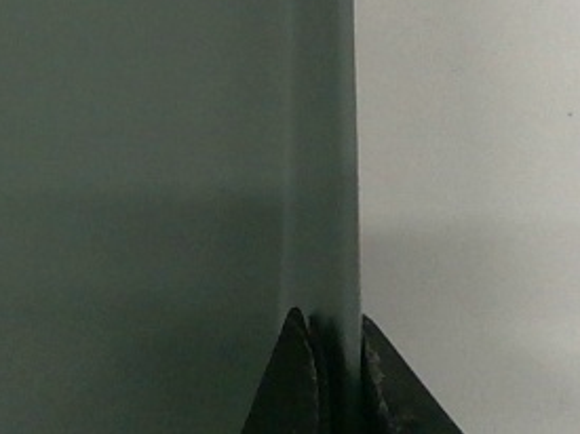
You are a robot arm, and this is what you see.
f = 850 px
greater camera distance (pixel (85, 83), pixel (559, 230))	Pixel (559, 230)
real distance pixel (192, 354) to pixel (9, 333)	24 mm
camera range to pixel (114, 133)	122 mm
